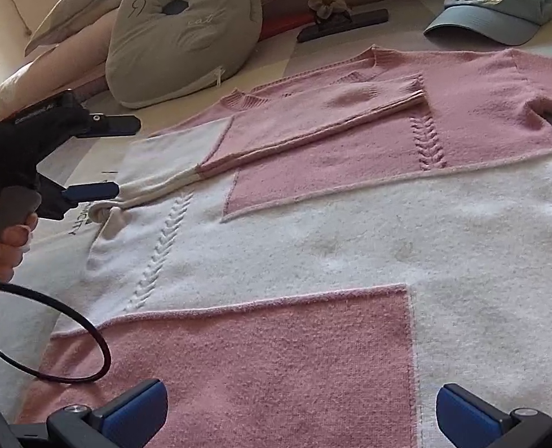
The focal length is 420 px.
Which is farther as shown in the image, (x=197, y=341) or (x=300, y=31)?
(x=300, y=31)

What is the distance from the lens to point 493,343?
0.186 m

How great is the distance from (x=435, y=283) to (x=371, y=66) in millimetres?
352

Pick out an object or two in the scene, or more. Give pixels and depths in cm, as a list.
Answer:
- pink-and-white sweater [374, 239]: 27.1 cm

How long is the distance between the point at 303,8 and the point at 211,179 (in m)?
0.554

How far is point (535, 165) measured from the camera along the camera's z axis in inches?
10.29

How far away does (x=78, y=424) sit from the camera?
0.249 ft

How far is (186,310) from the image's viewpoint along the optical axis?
27.9cm

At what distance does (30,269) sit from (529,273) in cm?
49.3

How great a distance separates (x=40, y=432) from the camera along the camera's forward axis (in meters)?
0.075

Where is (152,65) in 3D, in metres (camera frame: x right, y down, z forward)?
(-0.213, -0.279, 0.674)

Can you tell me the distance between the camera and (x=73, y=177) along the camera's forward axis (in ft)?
1.958

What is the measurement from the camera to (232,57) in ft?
2.126

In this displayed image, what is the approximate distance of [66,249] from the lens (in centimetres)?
43.5

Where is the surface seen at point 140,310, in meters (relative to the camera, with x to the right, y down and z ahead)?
(-0.101, 0.061, 0.295)

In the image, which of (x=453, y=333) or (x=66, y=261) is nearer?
(x=453, y=333)

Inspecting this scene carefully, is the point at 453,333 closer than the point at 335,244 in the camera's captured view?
Yes

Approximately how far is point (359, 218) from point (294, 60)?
0.400 m
